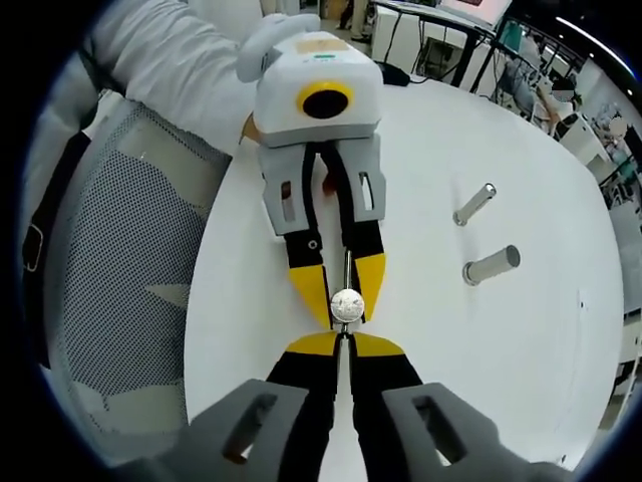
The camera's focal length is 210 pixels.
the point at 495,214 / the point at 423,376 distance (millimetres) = 207
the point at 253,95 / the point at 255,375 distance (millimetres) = 234
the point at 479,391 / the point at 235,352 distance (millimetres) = 248
